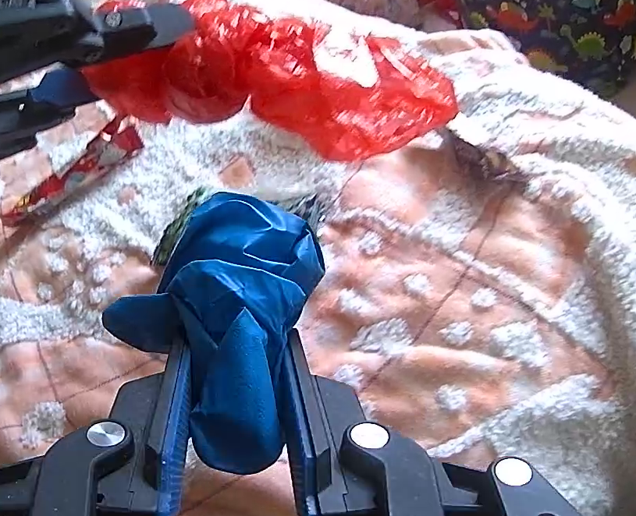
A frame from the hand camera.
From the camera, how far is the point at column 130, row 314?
4.6 inches.
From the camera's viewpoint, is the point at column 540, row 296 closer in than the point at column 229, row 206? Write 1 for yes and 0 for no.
0
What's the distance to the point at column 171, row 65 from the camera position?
6.1 inches.
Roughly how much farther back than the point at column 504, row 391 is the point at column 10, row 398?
1.1 inches.
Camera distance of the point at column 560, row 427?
6.1 inches.
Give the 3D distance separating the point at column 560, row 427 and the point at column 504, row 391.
1.1 inches.
